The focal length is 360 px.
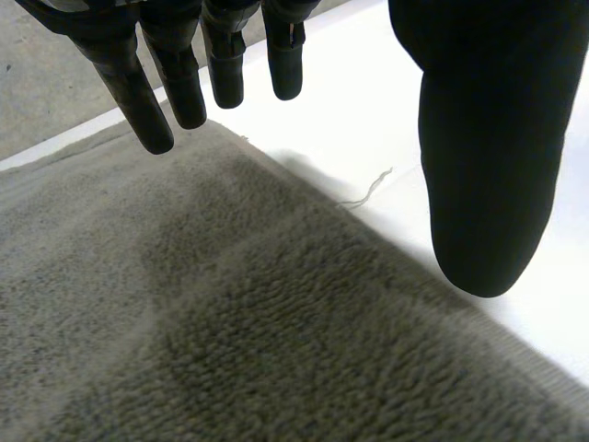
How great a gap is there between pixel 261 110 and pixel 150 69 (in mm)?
377

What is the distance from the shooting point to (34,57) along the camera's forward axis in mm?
492

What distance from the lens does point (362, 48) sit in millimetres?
354

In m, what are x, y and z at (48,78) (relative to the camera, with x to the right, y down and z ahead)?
(-0.350, -0.206, 0.508)

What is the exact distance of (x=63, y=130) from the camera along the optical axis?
53.8cm

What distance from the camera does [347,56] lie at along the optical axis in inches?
13.63

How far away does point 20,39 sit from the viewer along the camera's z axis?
0.478 metres

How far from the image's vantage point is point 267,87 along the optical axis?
336mm

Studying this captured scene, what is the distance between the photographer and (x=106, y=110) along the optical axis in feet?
1.828

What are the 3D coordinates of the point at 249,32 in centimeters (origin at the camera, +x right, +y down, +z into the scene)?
(-7.9, -33.4, 62.6)

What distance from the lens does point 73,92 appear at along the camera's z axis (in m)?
0.529

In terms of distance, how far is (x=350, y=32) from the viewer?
433 mm

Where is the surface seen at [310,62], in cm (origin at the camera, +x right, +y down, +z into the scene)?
(1.6, -16.6, 36.9)
